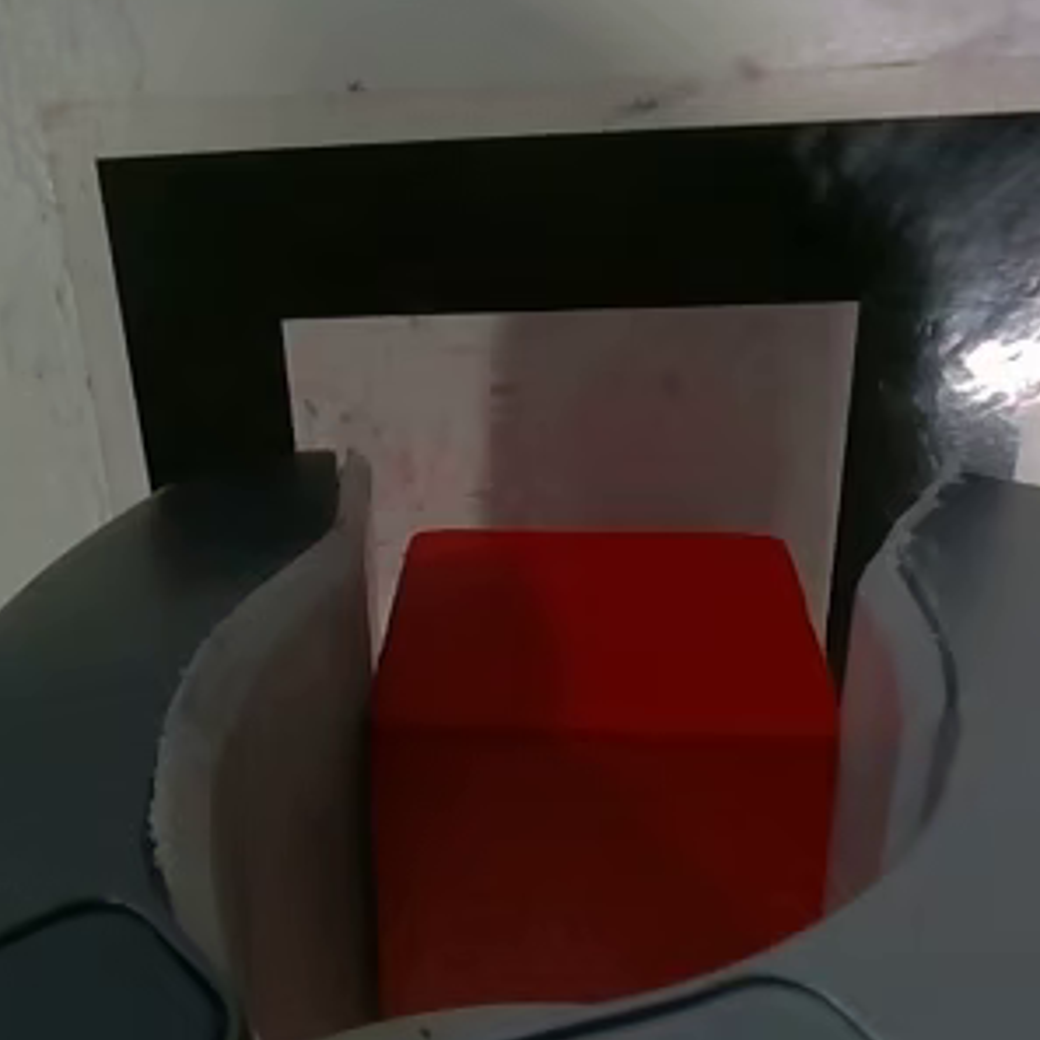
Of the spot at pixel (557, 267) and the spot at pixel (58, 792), the spot at pixel (58, 792) is higher.
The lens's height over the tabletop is 14 cm.
